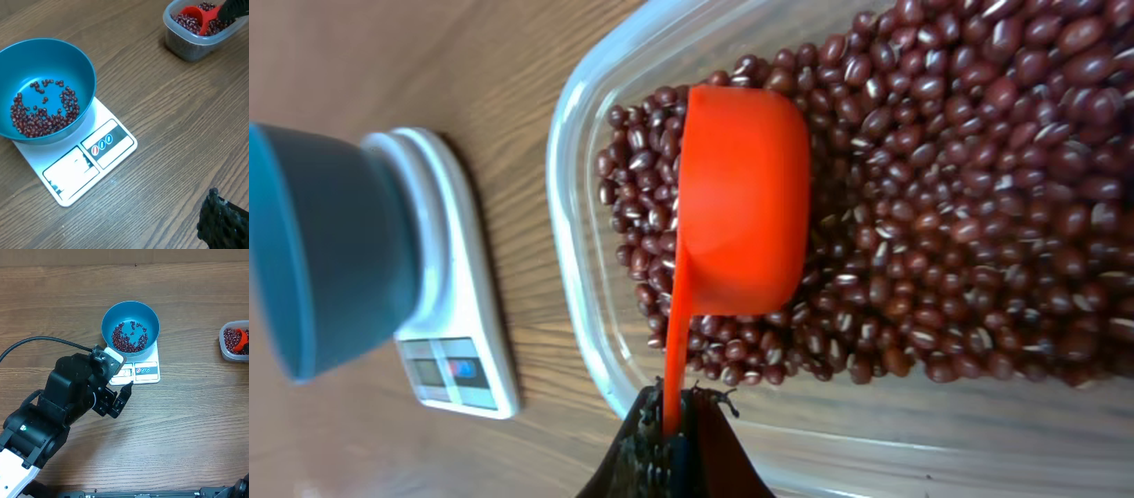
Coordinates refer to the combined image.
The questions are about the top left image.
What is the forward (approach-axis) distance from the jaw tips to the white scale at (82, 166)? Something like 206 mm.
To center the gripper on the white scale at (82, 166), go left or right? Left, I think.
